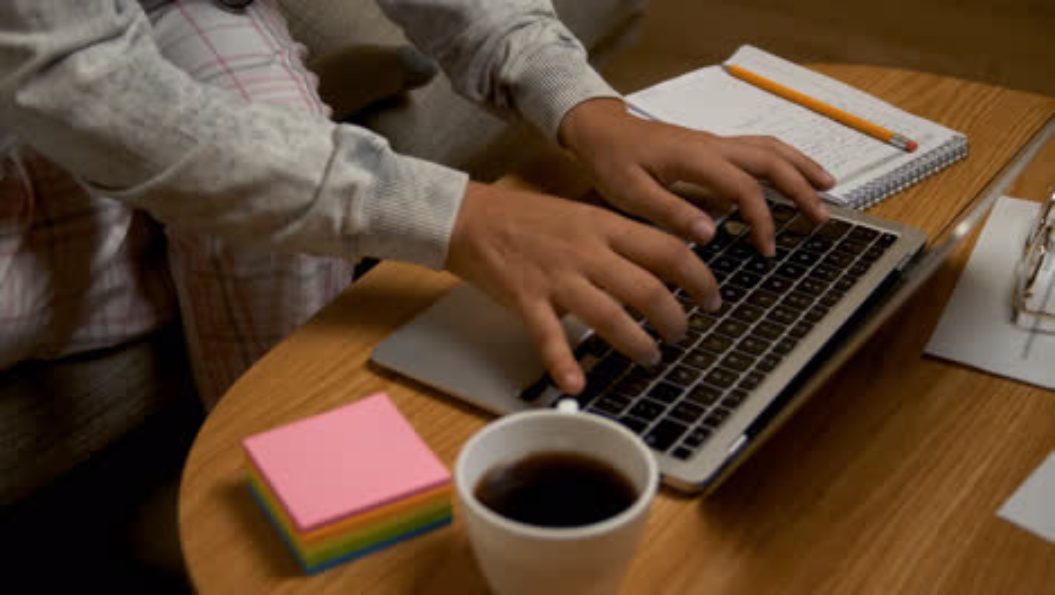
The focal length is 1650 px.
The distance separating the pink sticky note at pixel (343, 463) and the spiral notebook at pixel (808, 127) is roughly 19 in.
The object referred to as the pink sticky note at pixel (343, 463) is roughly 3 in long.
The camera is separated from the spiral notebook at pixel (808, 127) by 45 in.
